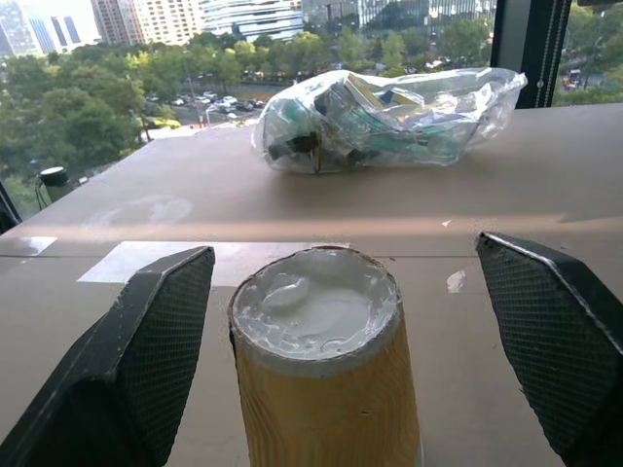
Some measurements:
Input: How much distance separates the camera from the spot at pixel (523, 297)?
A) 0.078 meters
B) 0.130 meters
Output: A) 0.078 meters
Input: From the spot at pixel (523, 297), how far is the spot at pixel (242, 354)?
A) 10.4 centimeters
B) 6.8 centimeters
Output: B) 6.8 centimeters
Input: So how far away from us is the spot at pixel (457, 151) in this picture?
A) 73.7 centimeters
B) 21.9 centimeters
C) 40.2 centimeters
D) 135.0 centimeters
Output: C) 40.2 centimeters
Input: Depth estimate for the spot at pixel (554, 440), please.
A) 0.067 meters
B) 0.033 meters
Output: A) 0.067 meters
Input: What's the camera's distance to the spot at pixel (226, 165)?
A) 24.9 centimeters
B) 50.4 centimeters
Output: B) 50.4 centimeters
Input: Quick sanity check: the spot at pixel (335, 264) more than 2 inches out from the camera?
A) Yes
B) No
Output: A) Yes
